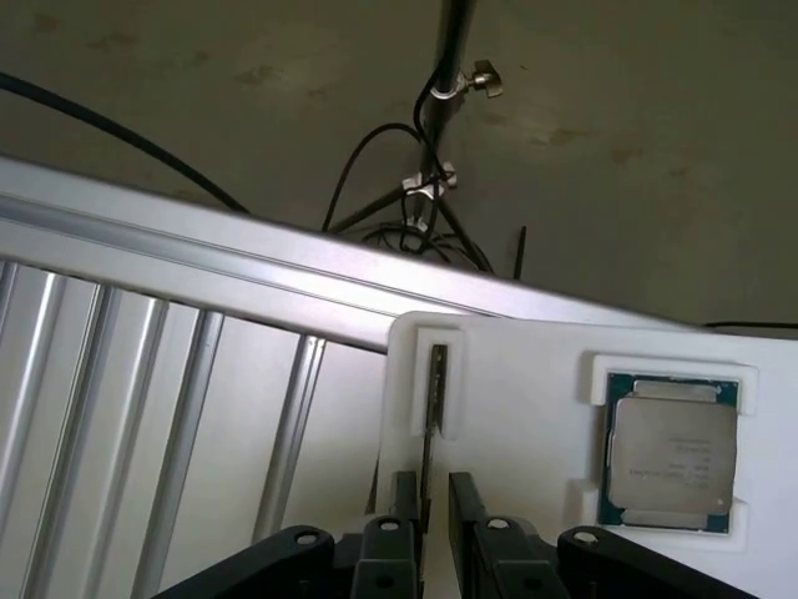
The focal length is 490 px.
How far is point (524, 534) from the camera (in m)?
0.104
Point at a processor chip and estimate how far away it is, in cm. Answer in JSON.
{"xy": [671, 427], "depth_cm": 16.5}
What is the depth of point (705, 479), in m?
0.164
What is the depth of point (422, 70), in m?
1.053
